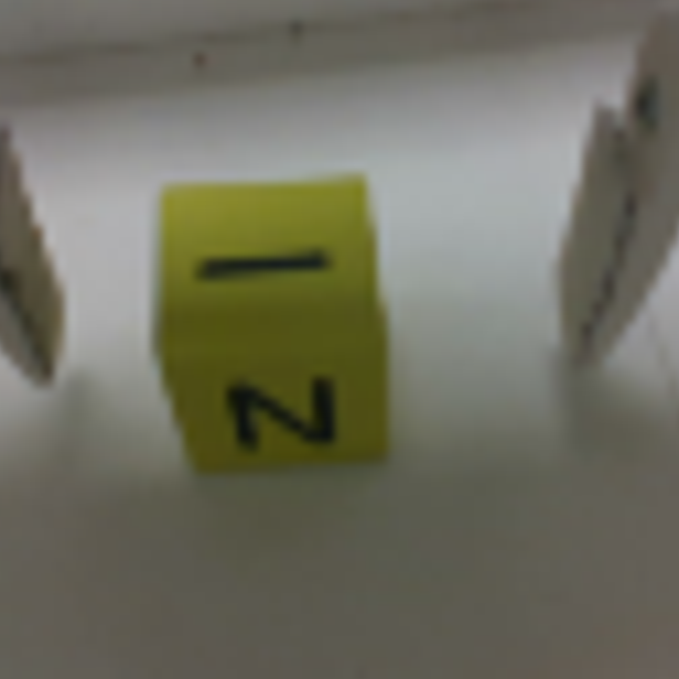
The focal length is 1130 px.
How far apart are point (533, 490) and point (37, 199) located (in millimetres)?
114

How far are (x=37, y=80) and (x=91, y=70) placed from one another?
12 mm

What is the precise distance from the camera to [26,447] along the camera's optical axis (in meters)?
0.196

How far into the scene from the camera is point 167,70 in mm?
246

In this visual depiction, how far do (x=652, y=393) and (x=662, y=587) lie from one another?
0.035m

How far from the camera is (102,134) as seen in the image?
23.7cm

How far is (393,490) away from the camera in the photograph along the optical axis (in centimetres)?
18.9

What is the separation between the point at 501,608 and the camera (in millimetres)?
177

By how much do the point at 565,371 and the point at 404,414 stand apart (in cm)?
3.0

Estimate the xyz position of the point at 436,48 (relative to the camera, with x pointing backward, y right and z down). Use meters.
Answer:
(-0.247, 0.021, -0.064)

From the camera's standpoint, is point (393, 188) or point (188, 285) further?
point (393, 188)

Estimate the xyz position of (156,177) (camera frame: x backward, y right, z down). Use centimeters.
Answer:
(-22.9, -3.7, -3.3)

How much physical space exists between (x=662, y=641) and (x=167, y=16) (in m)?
0.162

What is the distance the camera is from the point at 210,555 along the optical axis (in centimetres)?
18.4

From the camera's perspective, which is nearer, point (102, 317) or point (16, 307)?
point (16, 307)

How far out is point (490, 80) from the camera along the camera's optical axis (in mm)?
241

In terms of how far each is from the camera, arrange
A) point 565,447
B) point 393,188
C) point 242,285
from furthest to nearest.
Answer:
point 393,188, point 565,447, point 242,285

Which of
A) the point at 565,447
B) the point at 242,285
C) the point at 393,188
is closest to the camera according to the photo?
the point at 242,285

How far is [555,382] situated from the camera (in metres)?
0.199

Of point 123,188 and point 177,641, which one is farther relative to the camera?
point 123,188

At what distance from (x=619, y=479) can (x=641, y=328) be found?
0.102 ft

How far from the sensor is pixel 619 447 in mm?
192

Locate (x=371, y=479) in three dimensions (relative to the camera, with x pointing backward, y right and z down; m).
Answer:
(-0.190, 0.005, 0.023)
